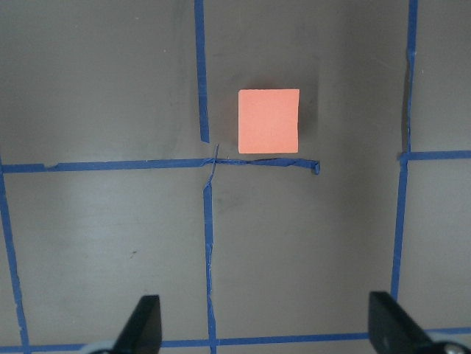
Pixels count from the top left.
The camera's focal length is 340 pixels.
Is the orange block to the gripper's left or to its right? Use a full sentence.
With respect to the fingers, the orange block is located on the right.
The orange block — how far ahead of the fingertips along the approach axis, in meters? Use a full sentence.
For the fingertips to be even with the orange block, the arm must advance 0.184 metres.
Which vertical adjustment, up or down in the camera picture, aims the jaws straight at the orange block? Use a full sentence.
For pointing at the orange block, the required shift in the wrist image is up.
